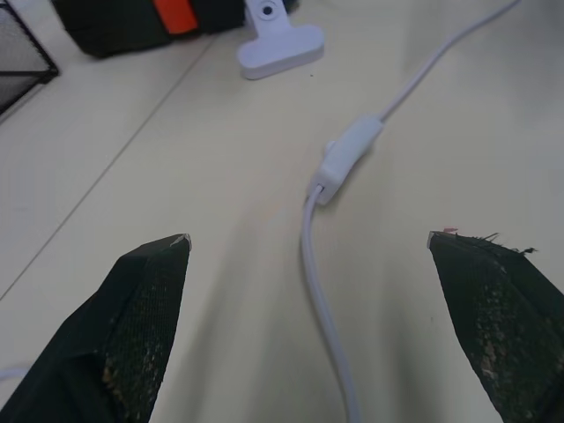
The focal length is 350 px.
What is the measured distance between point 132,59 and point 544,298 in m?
0.40

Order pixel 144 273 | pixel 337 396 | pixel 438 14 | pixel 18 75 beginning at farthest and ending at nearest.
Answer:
1. pixel 18 75
2. pixel 438 14
3. pixel 337 396
4. pixel 144 273

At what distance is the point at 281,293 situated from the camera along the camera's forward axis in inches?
6.46

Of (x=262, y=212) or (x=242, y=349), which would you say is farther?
(x=262, y=212)

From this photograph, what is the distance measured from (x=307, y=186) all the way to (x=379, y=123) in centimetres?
5.3

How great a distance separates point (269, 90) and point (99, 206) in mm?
152

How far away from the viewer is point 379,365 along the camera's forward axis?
137mm

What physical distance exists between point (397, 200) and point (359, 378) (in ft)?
0.30

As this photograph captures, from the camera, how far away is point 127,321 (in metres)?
0.06

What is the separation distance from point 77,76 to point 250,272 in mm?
321

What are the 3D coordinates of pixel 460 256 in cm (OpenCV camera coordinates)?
(4.4, 1.1, 8.6)

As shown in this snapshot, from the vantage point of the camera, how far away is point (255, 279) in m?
0.17

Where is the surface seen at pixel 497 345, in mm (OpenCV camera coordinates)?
(45, 28, 72)

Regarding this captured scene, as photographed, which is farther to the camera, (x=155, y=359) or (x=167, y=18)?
(x=167, y=18)

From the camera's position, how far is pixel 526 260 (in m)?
0.07

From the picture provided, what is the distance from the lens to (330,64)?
278mm

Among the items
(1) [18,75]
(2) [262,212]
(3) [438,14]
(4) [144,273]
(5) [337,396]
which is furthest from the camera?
(1) [18,75]

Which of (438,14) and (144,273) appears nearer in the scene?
(144,273)

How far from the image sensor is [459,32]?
0.26 m

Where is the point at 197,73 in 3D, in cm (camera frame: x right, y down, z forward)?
(-7.7, -12.7, 31.5)

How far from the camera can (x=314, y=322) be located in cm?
15.2

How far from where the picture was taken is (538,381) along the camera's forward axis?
2.40 inches

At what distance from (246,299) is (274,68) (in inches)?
7.78
